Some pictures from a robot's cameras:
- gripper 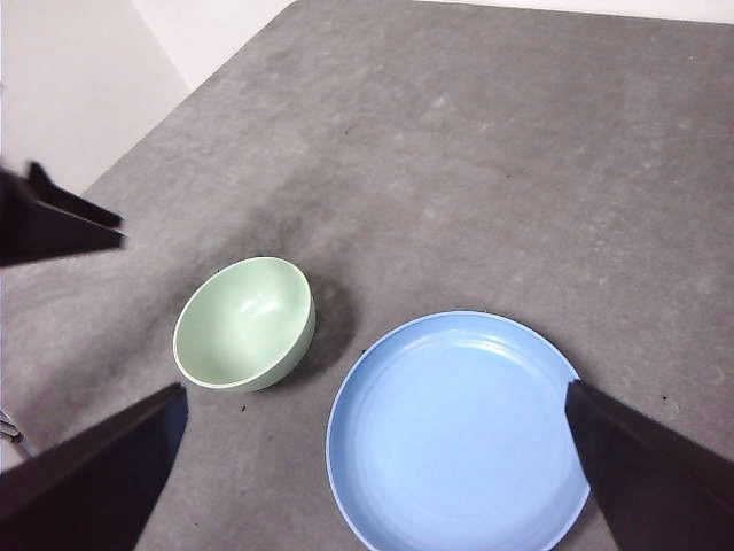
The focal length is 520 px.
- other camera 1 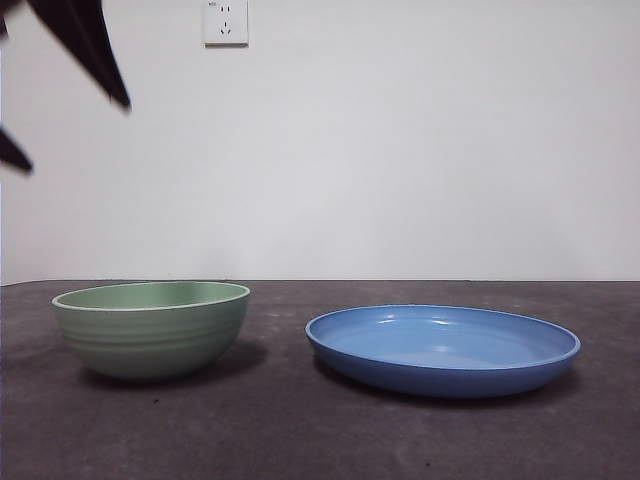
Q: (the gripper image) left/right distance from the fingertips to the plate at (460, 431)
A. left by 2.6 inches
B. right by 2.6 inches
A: B
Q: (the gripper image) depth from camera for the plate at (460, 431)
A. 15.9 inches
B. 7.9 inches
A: A
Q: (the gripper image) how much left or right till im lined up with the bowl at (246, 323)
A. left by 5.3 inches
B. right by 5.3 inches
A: A
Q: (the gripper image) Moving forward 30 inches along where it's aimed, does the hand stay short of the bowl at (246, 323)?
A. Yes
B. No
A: B
